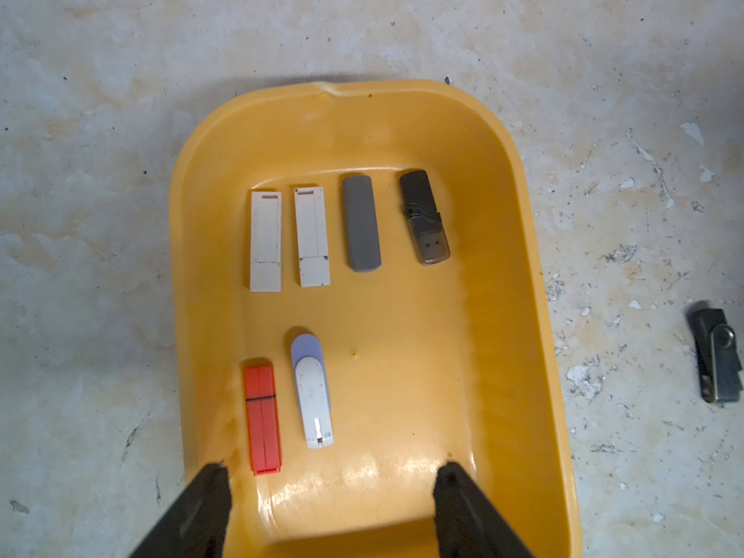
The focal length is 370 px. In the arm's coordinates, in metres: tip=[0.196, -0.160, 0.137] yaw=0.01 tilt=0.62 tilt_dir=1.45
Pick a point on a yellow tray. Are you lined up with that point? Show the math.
Yellow tray: at (538, 279)
Spot straight below the gripper: (321, 396)
Offset right in the picture ≈ 0.099 m
Offset up in the picture ≈ 0.057 m
Picture right, in the arm's axes = (cos(yaw), sin(yaw)) = (cos(0.01), sin(0.01)) = (1.000, 0.010)
Picture up, in the arm's axes = (-sin(yaw), cos(yaw)) = (-0.010, 1.000)
Move = offset right · picture right + offset up · picture up = 0.099 · (1.000, 0.010) + 0.057 · (-0.010, 1.000) = (0.098, 0.058) m
New position = tip + move = (0.196, -0.160) + (0.098, 0.058) = (0.294, -0.102) m
Length of the move = √(0.098² + 0.058²) = 0.114 m
Lined up (within 0.02 m)? 0.114 ≥ 0.02, so no
